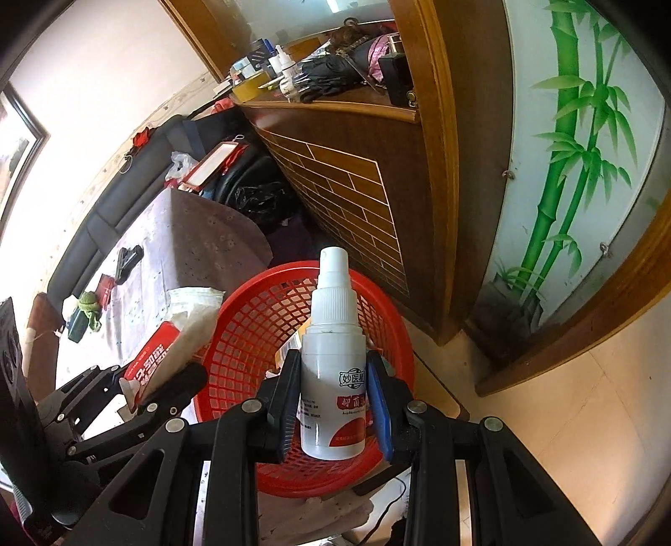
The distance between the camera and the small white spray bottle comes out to 9.5 cm.
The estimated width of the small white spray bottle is 2.6 cm.
